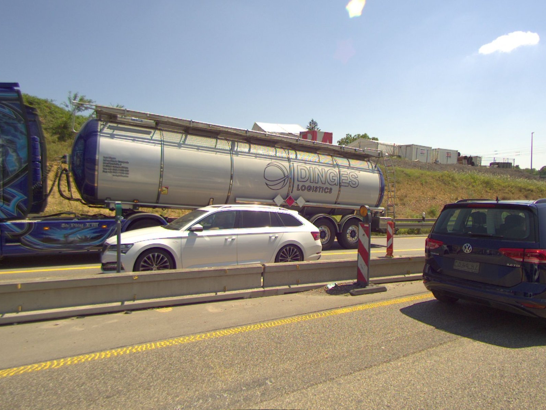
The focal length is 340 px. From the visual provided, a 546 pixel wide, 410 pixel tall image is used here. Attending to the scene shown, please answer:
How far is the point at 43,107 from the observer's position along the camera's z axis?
7.77m

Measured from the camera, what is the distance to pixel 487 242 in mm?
3650

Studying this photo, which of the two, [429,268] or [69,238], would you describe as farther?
[69,238]

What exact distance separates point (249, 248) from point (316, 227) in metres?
1.78

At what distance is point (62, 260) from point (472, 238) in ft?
28.0

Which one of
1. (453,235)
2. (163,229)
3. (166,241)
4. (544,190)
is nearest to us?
(453,235)

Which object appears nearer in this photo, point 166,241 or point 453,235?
point 453,235

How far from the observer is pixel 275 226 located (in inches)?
289

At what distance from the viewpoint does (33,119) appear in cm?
764

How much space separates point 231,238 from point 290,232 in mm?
1383

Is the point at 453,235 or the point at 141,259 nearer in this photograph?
the point at 453,235

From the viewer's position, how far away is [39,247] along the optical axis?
7.71m

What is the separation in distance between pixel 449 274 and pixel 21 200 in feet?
28.3

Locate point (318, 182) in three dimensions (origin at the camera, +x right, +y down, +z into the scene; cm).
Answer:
(154, -73, 1149)

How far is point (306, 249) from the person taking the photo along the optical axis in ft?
25.2

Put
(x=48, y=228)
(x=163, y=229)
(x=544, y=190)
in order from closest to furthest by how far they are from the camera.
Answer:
(x=163, y=229) → (x=48, y=228) → (x=544, y=190)

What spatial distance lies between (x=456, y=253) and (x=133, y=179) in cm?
776

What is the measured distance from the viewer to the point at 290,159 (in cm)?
1104

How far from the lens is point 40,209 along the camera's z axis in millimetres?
7773

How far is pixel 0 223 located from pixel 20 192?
2.50 feet

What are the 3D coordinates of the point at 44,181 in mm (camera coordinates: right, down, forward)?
(-5293, -516, 7747)

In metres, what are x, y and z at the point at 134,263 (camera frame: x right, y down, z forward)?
(-2.62, 1.07, 6.32)

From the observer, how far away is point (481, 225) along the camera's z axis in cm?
424
